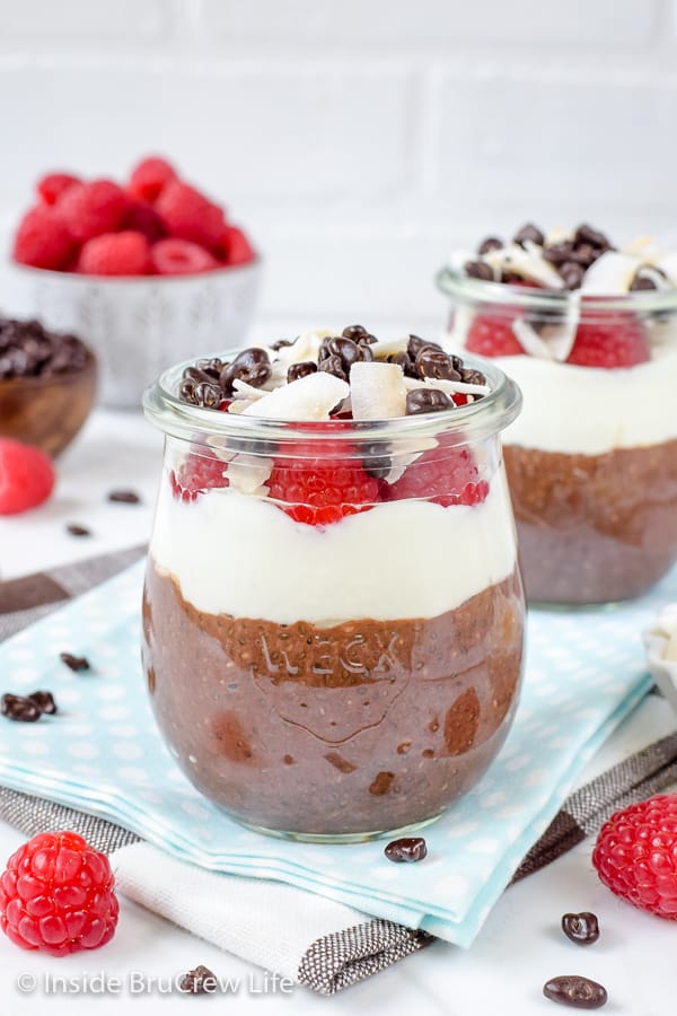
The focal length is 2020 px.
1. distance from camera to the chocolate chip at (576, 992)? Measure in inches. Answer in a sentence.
From where the picture was taken, the chocolate chip at (576, 992) is about 13.8 inches away.
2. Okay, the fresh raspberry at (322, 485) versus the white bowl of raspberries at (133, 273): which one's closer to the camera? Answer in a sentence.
Looking at the fresh raspberry at (322, 485) and the white bowl of raspberries at (133, 273), what sits nearer the lens is the fresh raspberry.
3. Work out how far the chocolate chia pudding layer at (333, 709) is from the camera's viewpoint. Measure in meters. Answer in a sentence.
The distance from the camera to the chocolate chia pudding layer at (333, 709) is 0.376 meters.
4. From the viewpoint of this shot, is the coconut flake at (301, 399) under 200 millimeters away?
no
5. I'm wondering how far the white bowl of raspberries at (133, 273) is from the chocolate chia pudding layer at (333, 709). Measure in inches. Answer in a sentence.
The straight-line distance between the chocolate chia pudding layer at (333, 709) and the white bowl of raspberries at (133, 273) is 13.6 inches.
